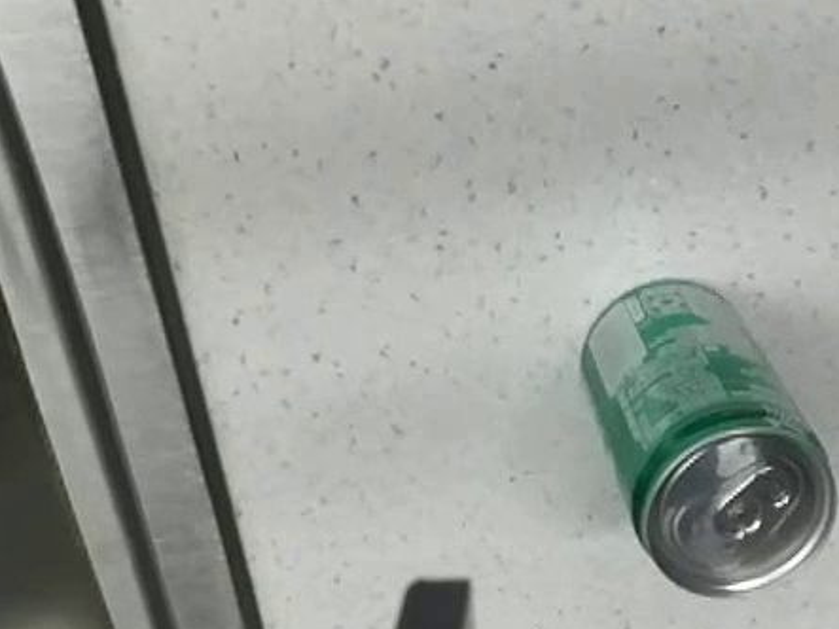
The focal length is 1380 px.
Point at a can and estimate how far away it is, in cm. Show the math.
Location: (713, 444)
Opposite edges: (619, 484), (782, 387)
Apparent span = √((782 − 619)² + (484 − 387)²) = 190 px
Actual span ≈ 5.2 cm
Depth = focal length × actual span / apparent span = 1380 × 5.2 / 190 = 37.8 cm
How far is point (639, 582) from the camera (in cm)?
50.7
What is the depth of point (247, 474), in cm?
45.8
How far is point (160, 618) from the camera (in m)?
0.480
